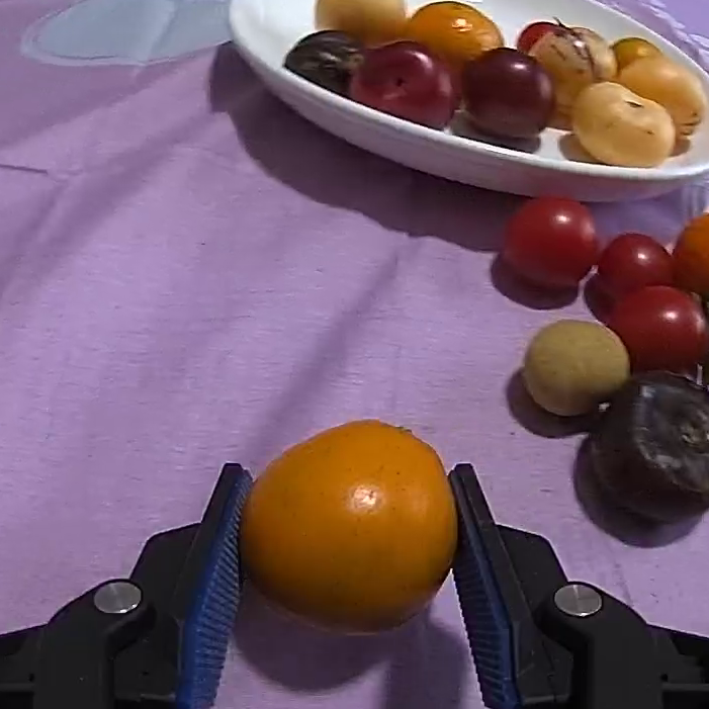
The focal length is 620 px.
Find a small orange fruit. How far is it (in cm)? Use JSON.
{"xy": [349, 526], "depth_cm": 9.1}
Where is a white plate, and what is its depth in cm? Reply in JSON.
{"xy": [271, 10], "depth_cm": 28.9}
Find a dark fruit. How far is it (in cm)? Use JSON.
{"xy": [663, 448], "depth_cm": 13.6}
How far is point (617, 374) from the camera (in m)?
0.153
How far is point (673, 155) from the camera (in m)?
0.251
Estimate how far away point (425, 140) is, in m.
0.190
